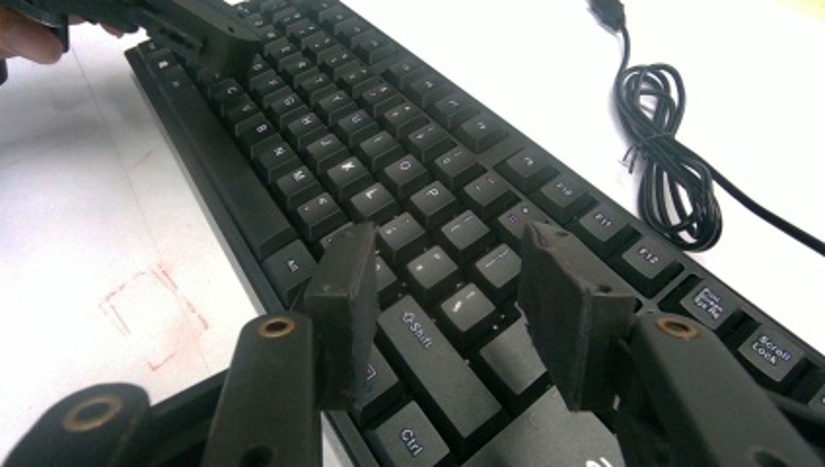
is the Shift key at <460, 403> less than 4 cm across
Return a boolean.
Answer: True
Moving the Shift key at <460, 403> toward the keyboard at <341, 141>: up or down, as seen in the picture?
Answer: up
In comparison to the keyboard at <341, 141>, how is the Ctrl key at <405, 442> placed relative to the camera: closer or farther?
Answer: closer
Answer down or up: on screen, which way is the Ctrl key at <405, 442> from the keyboard at <341, 141>?
Answer: down
Depth from the camera, the Shift key at <460, 403> as reference: is the keyboard at <341, 141> closer or farther?
Answer: farther
